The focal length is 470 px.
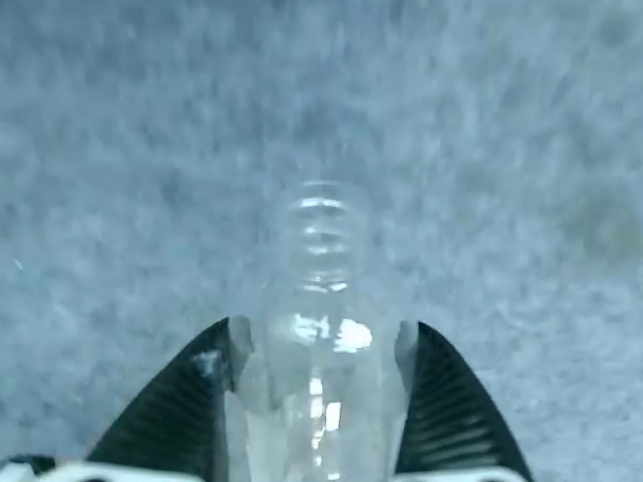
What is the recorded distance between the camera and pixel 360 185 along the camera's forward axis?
5.25 inches

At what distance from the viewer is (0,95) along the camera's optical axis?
0.129 meters

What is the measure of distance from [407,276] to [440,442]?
0.067 meters

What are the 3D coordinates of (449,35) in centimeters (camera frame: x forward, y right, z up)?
(11.4, 3.1, 5.0)

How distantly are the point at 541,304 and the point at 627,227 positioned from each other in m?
0.033

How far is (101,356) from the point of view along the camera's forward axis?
0.544 ft

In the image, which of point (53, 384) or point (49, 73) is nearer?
point (49, 73)

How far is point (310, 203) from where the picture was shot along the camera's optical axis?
136 millimetres

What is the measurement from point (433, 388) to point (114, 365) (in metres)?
0.119

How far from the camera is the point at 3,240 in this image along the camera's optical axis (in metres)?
0.149

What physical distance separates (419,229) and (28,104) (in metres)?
0.113

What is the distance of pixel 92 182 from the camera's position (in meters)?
0.139

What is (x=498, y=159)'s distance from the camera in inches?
5.00

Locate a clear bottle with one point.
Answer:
(321, 237)

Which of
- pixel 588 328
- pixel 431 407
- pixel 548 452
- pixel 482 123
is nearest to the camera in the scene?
pixel 431 407

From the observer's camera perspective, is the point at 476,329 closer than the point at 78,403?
Yes

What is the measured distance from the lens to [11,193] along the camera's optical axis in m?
0.142

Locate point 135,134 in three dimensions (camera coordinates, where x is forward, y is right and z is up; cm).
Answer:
(13.2, -5.1, 2.9)
